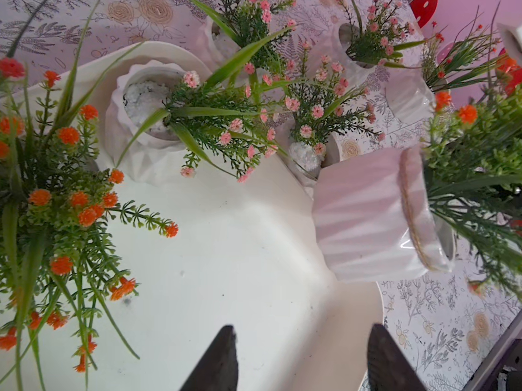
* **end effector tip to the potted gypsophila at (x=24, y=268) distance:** 0.15 m
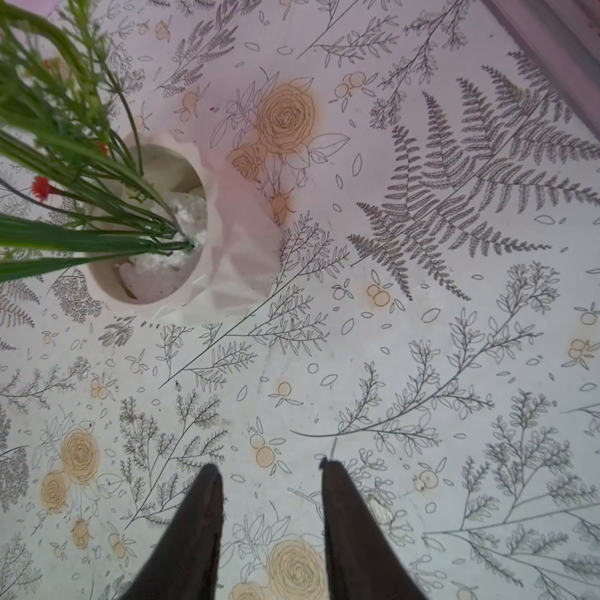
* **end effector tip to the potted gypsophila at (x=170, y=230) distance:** 0.12 m
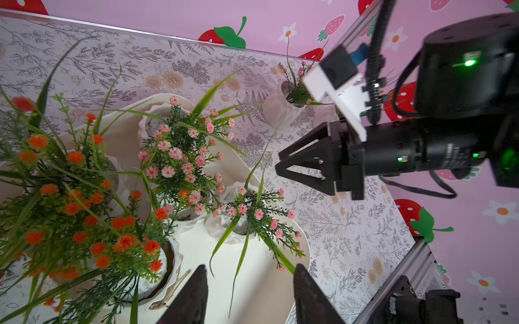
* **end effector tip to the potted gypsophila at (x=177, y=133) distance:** 0.17 m
